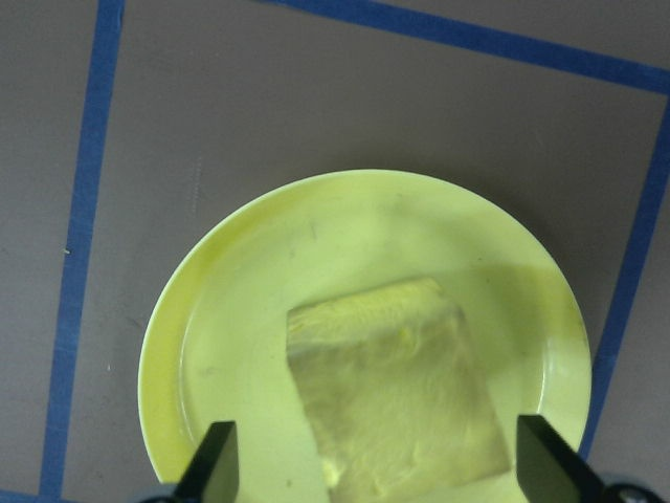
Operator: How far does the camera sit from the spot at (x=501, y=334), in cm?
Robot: approx. 21.1 centimeters
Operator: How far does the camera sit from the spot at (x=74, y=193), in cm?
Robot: approx. 20.0 centimeters
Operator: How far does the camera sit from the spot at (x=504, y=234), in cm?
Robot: approx. 19.4 centimeters
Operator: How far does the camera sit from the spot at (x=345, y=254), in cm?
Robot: approx. 20.4 centimeters
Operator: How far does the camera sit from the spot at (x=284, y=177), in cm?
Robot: approx. 20.2 centimeters
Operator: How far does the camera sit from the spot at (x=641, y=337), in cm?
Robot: approx. 22.0 centimeters
